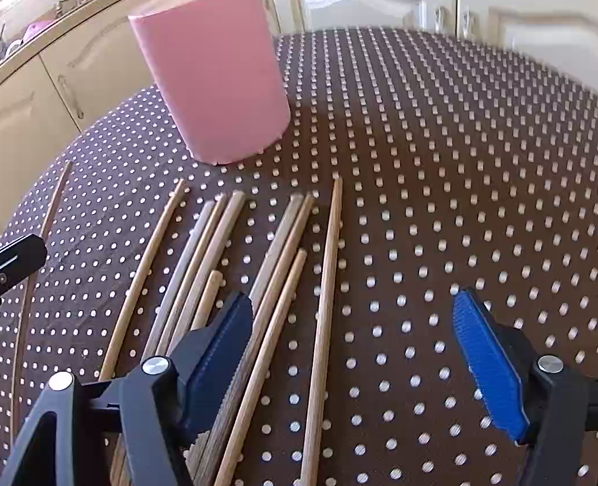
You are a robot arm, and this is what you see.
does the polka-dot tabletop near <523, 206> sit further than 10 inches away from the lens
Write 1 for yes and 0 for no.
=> 0
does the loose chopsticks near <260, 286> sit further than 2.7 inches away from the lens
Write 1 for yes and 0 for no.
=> 1
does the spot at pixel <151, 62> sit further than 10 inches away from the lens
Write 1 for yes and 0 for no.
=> 0
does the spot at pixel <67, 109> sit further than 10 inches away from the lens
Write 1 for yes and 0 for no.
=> 1
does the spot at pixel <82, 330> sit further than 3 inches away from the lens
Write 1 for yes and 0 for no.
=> 1
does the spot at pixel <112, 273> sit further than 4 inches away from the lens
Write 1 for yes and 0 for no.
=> 1
